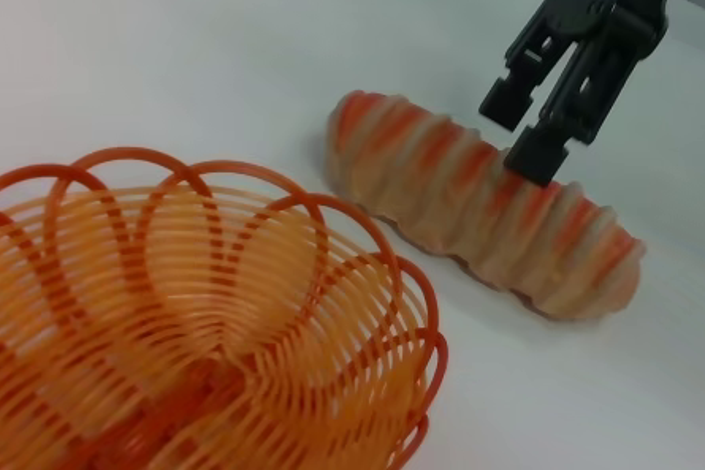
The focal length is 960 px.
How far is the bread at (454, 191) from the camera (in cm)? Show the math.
Real size: about 13.5 cm
Opposite edges: (330, 124), (635, 289)
Apparent size = sqrt((635 - 330)^2 + (289 - 124)^2) = 347 px
Distance = focal length * real size / apparent size = 960 * 13.5 / 347 = 37.3 cm
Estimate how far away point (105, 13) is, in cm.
43.6
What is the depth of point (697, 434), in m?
0.350
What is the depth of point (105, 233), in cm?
28.9
